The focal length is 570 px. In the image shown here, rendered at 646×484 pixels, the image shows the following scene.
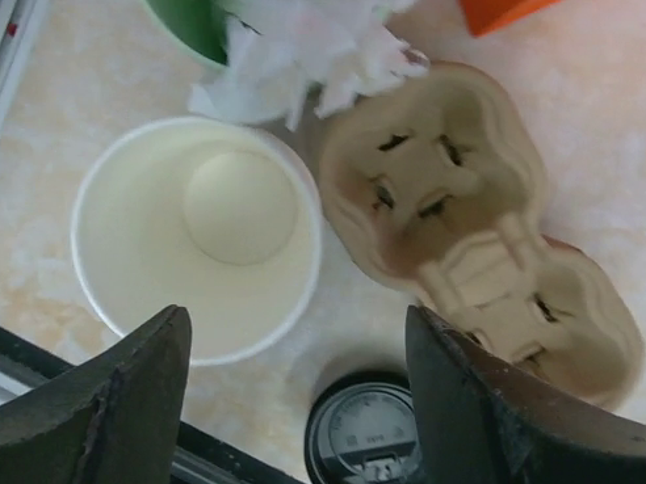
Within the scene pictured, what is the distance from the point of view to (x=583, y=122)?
1.168 feet

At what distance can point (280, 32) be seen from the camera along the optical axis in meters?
0.137

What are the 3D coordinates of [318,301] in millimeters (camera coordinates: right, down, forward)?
(-4, 40, 385)

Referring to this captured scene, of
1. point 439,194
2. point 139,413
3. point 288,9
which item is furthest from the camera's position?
point 439,194

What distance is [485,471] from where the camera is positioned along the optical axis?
0.285ft

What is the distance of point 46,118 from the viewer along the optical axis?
36.5 centimetres

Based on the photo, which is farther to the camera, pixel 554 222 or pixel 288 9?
pixel 554 222

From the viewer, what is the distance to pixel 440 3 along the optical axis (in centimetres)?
34.4

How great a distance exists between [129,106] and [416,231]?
200 millimetres

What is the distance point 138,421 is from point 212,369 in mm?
309

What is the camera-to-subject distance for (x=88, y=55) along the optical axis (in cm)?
35.6

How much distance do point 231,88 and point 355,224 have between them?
6.16 inches

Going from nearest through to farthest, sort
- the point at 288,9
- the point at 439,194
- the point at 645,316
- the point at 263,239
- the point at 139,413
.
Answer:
the point at 139,413
the point at 288,9
the point at 439,194
the point at 263,239
the point at 645,316

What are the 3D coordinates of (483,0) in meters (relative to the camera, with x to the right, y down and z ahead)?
(0.082, -0.124, 0.295)

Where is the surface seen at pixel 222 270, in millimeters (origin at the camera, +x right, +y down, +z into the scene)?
(-60, 17, 335)

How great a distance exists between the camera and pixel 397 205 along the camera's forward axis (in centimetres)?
32.9

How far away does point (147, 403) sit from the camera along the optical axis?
0.103 meters

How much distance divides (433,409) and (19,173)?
35.2 cm

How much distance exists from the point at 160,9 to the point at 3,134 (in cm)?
21.0

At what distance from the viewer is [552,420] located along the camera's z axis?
0.077 meters

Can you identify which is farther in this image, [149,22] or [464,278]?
[149,22]

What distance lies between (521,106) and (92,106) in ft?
0.895

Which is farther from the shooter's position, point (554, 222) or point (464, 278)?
point (554, 222)
